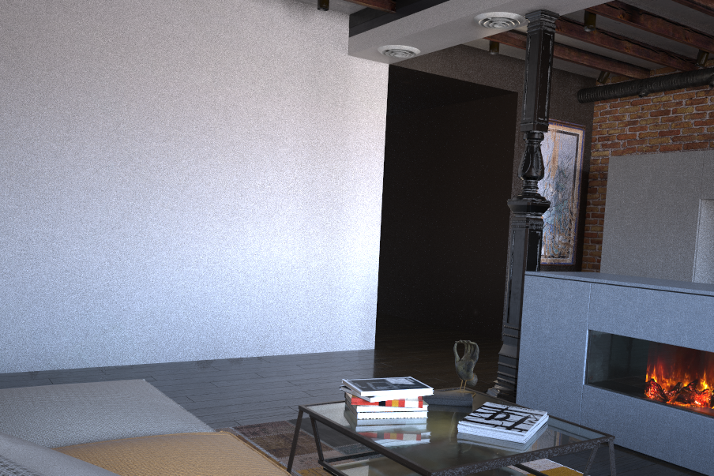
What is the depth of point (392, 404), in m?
2.44
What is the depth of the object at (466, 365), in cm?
275.2
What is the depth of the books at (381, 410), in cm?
245.5
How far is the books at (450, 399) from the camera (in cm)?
263.6
